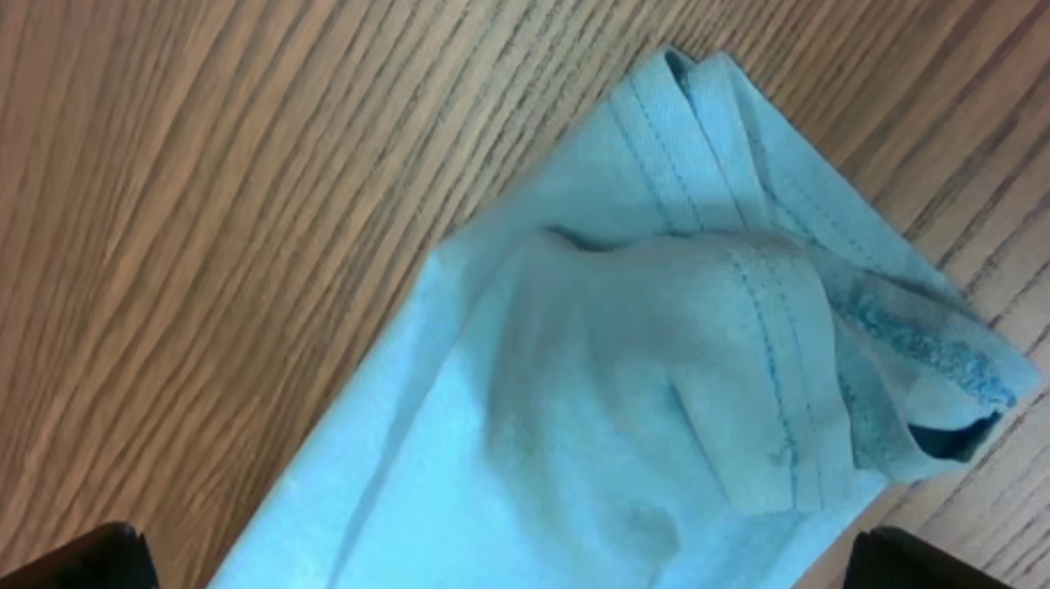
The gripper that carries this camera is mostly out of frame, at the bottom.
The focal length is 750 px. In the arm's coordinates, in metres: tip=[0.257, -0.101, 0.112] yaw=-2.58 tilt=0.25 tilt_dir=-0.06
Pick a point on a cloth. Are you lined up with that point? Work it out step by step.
Cloth: pixel (675, 356)
Going straight down, the gripper lands at: (569, 354)
Gap right in the image ≈ 0.023 m
Gap up in the image ≈ 0.002 m
Image right, in the arm's axes = (cos(yaw), sin(yaw)) = (cos(-2.58), sin(-2.58)) = (-0.846, -0.533)
Image up, in the arm's axes = (-sin(yaw), cos(yaw)) = (0.533, -0.846)
Move = gap right · image right + gap up · image up = 0.023 · (-0.846, -0.533) + 0.002 · (0.533, -0.846) = (-0.018, -0.014) m
Goal = tip + move = (0.257, -0.101) + (-0.018, -0.014) = (0.239, -0.115) m
Length of the move = √((-0.018)² + (-0.014)²) = 0.023 m
Lined up (within 0.02 m)? 0.023 ≥ 0.02, so no
